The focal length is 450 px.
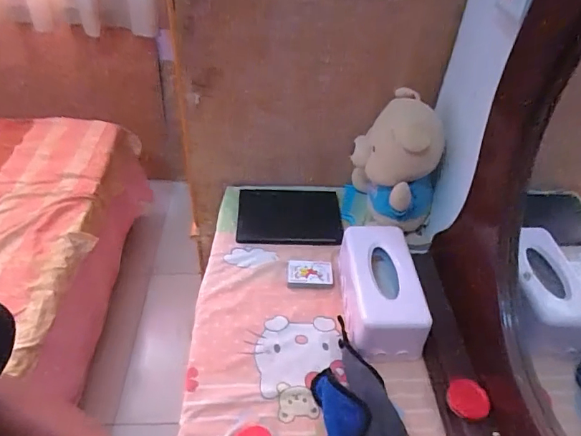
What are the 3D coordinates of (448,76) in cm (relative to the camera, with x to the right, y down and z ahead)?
(29.1, -26.0, 82.6)

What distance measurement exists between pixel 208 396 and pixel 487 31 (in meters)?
0.733

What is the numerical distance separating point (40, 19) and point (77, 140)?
0.509 metres

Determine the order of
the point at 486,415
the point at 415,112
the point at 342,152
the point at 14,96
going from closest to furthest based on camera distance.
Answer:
the point at 486,415, the point at 415,112, the point at 342,152, the point at 14,96

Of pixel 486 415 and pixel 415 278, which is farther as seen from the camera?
pixel 415 278

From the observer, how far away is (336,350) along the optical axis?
2.577 feet

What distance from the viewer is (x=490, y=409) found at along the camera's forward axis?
68.0 centimetres

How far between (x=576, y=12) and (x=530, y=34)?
0.264 feet

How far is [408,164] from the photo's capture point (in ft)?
2.899

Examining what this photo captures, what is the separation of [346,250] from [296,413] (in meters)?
0.321

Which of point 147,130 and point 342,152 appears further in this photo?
point 147,130

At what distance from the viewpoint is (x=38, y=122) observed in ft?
5.217

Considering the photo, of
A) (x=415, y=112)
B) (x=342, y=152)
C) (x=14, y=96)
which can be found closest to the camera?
(x=415, y=112)

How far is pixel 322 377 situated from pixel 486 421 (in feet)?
0.832

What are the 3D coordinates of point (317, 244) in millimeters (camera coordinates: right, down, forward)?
(59, 59, 980)

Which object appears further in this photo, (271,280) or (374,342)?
(271,280)

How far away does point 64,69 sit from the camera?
1783mm

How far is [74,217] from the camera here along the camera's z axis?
1341 millimetres

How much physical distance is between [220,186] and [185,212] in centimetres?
112.3

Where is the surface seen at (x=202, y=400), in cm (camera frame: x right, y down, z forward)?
(-14.0, 29.1, 71.7)

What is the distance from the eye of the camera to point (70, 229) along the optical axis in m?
1.313

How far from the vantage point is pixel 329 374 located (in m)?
0.749

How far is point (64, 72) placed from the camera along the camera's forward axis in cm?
178.8
